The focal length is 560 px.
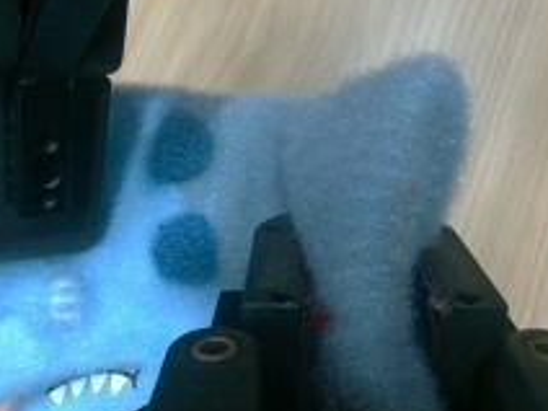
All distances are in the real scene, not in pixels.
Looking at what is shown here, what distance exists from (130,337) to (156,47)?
0.250 meters

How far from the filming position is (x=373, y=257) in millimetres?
82

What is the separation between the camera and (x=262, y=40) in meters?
0.305

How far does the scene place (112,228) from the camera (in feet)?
0.351

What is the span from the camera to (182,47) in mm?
326

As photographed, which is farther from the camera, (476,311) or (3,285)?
(3,285)

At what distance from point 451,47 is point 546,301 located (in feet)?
0.403

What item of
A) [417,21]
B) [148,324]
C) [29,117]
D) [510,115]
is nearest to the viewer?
[29,117]

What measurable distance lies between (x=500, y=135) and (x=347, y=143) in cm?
17.1

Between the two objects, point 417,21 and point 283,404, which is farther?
point 417,21

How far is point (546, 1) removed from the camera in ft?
0.822

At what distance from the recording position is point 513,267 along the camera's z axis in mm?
218

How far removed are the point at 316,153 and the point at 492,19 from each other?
0.202 metres

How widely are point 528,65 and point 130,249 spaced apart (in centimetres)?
20.7

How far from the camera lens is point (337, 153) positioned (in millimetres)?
91

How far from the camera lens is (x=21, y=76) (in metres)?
0.084

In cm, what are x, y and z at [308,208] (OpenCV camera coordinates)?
(0.6, 0.1, 9.2)

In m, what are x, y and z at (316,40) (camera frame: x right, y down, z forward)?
(0.022, -0.084, 0.292)

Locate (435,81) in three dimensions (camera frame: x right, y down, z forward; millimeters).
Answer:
(25, -19, 88)

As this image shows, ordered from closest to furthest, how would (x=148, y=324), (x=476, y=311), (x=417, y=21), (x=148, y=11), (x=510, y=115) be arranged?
1. (x=476, y=311)
2. (x=148, y=324)
3. (x=510, y=115)
4. (x=417, y=21)
5. (x=148, y=11)

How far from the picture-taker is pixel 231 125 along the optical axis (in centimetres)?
10.2

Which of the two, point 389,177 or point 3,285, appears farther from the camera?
point 3,285
